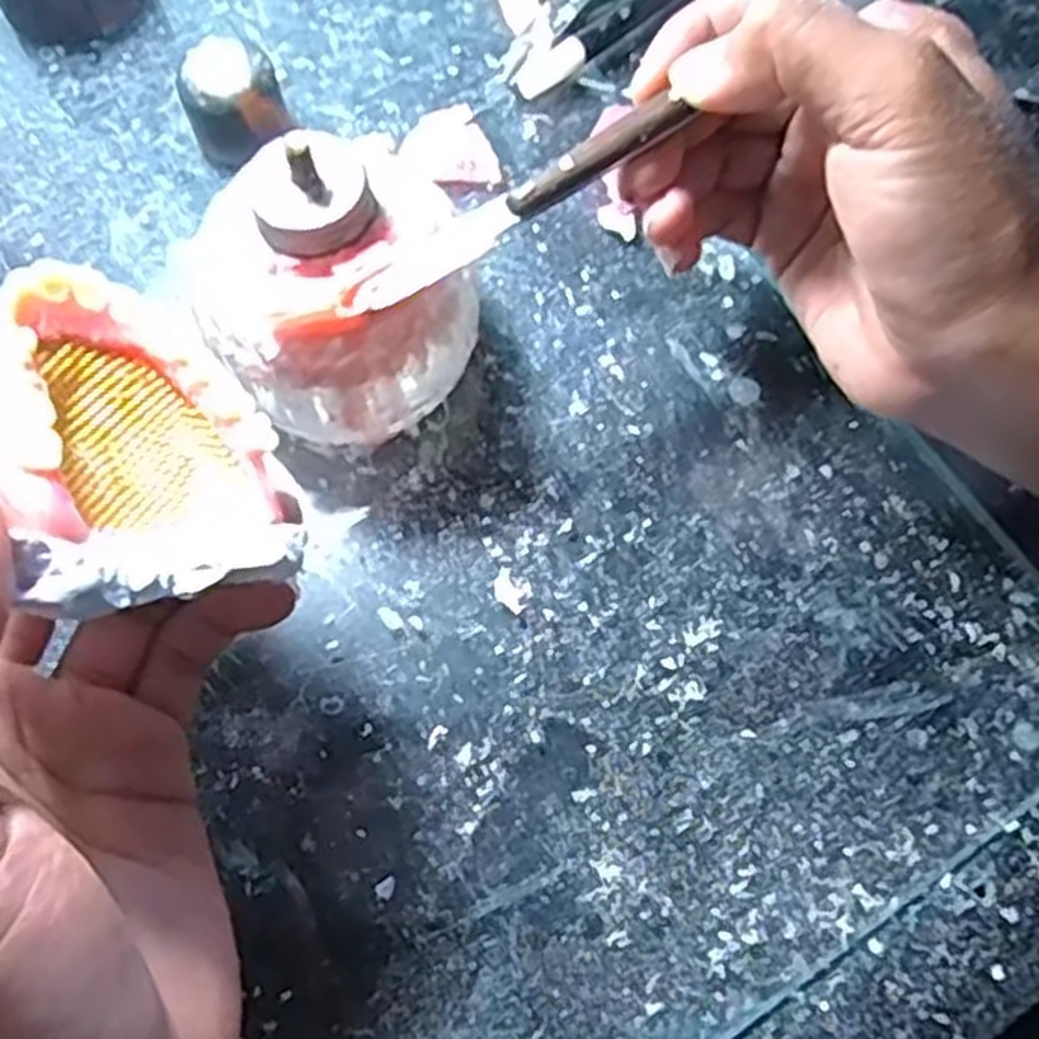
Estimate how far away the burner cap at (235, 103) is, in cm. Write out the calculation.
Opposite edges: (205, 36), (254, 154)
Physical span ≈ 4.0 cm
Span in the image = √((254 − 205)² + (154 − 36)²) = 128 px
Focal length ≈ 980 px
Depth = focal length × physical span ÷ span in the image = 980 × 4.0 ÷ 128 = 30.6 cm
